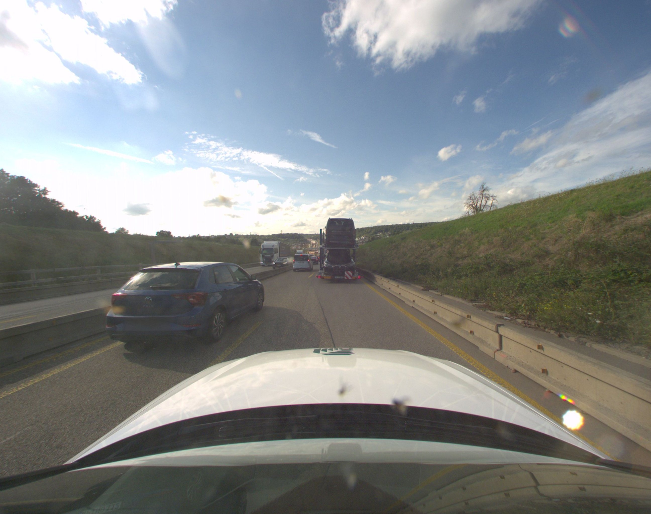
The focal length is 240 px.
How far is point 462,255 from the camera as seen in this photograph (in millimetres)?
18366

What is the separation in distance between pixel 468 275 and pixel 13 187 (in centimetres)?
9738

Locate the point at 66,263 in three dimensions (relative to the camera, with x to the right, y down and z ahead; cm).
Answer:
(-4507, 143, 4173)

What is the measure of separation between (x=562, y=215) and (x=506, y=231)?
9.85ft

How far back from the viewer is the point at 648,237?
8.13 m

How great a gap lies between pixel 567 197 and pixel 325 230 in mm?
16949

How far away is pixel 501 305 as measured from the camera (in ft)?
20.8

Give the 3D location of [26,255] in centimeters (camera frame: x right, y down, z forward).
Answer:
(-4646, 5, 3734)

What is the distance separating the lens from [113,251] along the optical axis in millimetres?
56348

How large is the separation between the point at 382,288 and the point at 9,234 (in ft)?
207

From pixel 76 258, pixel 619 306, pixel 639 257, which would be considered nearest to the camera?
pixel 619 306

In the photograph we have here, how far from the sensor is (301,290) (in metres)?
11.3

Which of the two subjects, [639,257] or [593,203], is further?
[593,203]

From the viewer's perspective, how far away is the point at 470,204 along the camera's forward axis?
62.4 metres

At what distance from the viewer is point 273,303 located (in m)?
8.17

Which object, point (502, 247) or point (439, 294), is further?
point (502, 247)

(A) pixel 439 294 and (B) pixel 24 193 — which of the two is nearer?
(A) pixel 439 294

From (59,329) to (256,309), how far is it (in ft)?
11.9

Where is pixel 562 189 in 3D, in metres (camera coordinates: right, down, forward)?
(17.92, -5.06, 18.79)

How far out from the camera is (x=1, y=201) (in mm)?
59025

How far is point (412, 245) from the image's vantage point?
32931mm

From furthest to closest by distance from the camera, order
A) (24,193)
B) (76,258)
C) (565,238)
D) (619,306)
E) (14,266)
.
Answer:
(24,193) → (76,258) → (14,266) → (565,238) → (619,306)

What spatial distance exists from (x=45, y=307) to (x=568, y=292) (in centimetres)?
1429
